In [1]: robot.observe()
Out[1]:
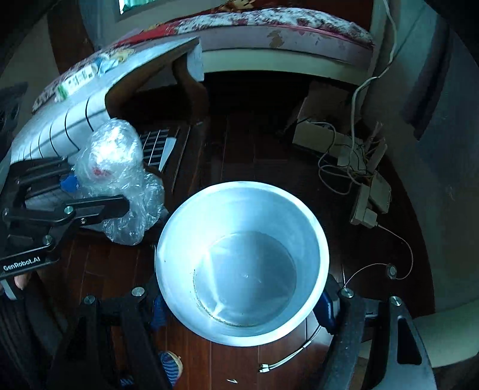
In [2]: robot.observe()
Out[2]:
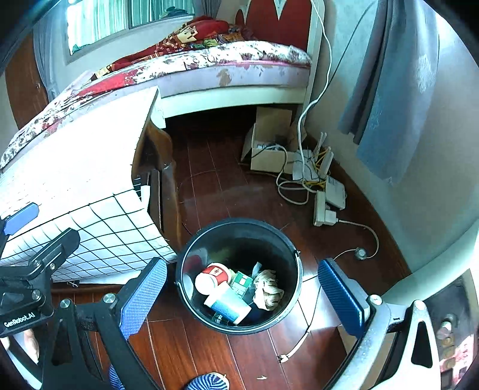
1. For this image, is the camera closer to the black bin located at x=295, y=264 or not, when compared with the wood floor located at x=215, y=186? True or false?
true
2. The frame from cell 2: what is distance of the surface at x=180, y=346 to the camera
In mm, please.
approx. 406 mm
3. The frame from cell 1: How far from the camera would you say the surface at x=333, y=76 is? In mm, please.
approx. 564 mm
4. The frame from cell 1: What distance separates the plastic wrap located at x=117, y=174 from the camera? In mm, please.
approx. 96 mm
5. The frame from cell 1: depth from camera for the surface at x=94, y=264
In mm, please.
approx. 454 mm
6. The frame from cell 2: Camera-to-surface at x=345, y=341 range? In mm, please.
approx. 381 mm
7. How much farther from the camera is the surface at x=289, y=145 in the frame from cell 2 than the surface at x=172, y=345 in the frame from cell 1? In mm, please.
523 mm
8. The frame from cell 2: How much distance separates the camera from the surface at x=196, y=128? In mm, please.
approx. 1091 mm
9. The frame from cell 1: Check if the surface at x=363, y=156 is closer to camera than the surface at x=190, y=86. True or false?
false
